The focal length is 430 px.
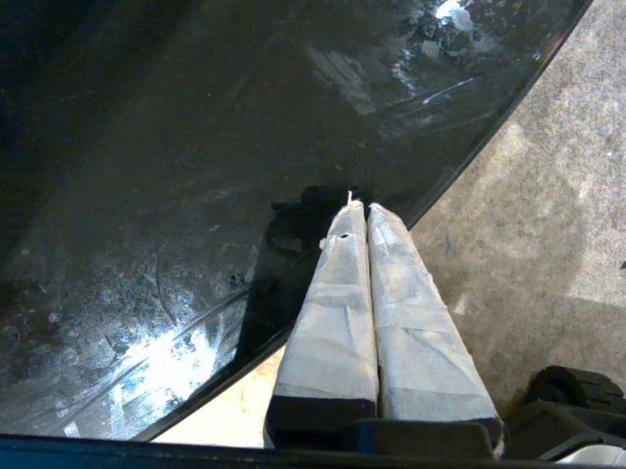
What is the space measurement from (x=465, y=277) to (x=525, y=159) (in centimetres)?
18.0

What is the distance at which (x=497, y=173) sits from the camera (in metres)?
0.567

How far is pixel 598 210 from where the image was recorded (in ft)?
1.859

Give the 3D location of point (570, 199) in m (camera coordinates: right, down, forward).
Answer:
(0.355, -0.048, 0.567)

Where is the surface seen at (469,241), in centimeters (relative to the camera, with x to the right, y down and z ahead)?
(21.6, 1.1, 57.2)

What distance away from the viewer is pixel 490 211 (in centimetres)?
57.0

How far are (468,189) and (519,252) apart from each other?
11.3 centimetres

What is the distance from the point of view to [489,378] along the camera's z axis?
579mm

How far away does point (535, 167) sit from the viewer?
1.856 feet

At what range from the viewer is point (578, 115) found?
22.09 inches

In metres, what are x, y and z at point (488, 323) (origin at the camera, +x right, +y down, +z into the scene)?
(0.246, 0.125, 0.577)

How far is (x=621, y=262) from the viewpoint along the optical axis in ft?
1.867

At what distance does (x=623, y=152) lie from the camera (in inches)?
22.13

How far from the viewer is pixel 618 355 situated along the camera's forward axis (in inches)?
22.62
